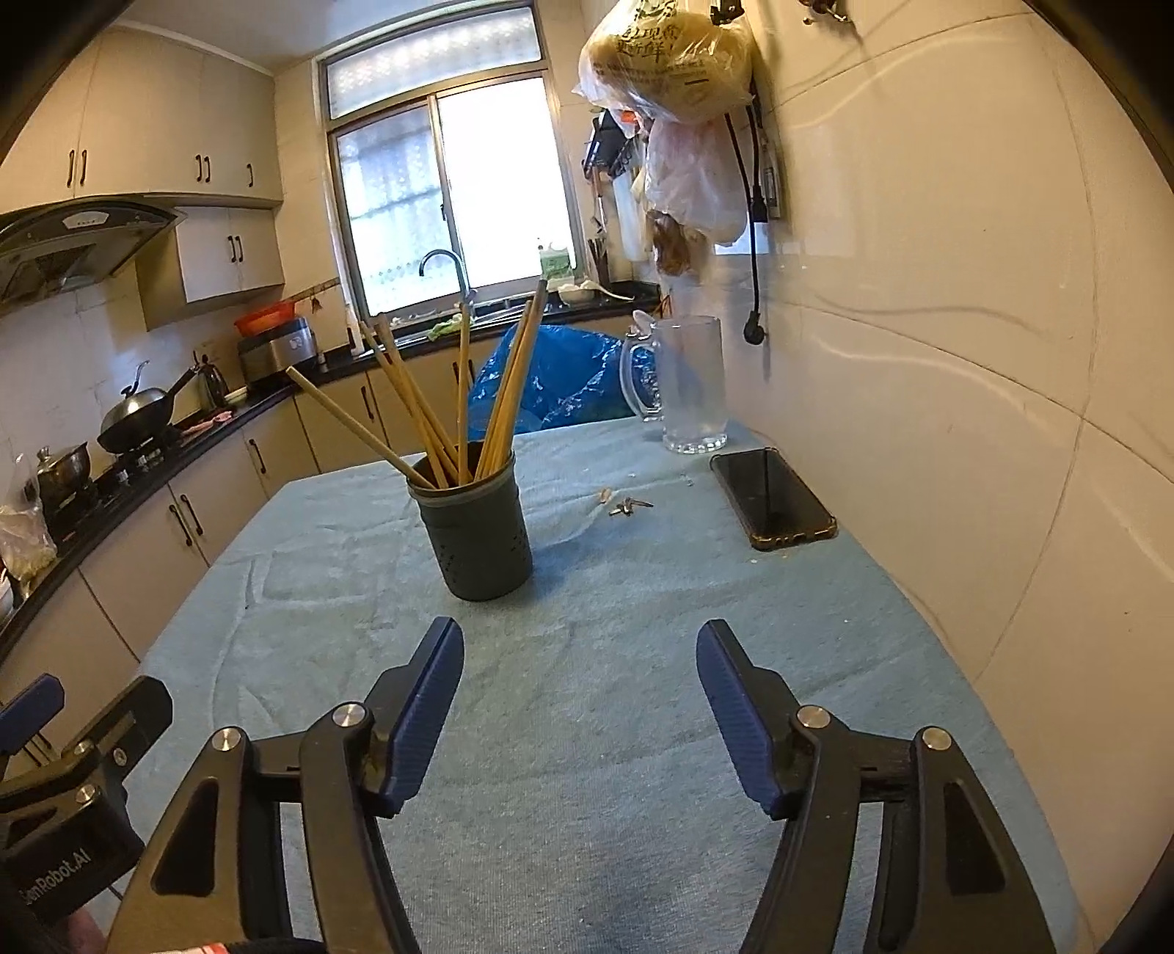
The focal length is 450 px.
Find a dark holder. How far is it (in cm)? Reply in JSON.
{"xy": [475, 525], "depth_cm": 30.7}
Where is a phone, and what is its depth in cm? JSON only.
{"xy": [776, 508], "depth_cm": 37.4}
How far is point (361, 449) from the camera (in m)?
1.625
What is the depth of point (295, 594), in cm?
37.2
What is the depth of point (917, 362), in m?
0.328
